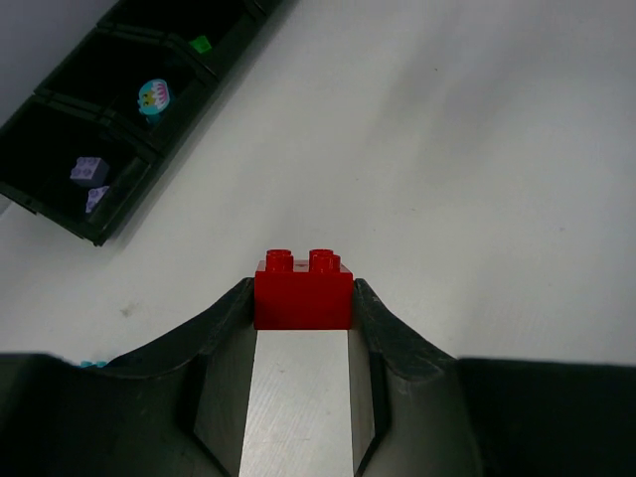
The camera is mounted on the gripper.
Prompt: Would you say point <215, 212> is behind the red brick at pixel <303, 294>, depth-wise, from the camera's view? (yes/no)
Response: yes

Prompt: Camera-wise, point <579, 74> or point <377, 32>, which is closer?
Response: point <579, 74>

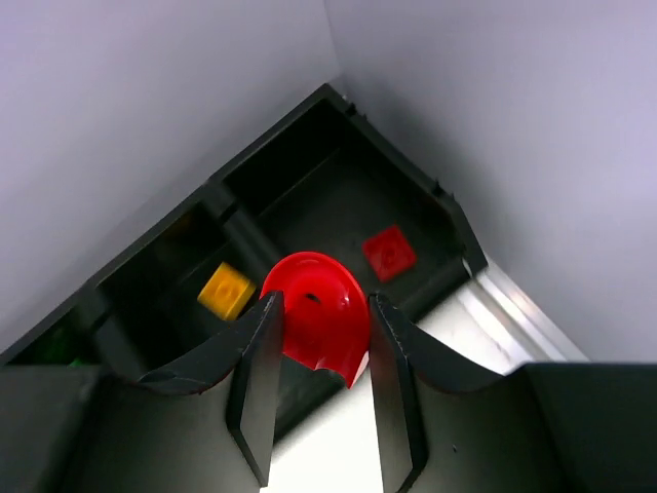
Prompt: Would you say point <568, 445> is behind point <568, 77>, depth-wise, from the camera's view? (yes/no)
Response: no

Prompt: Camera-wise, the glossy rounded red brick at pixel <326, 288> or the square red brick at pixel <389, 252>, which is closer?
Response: the glossy rounded red brick

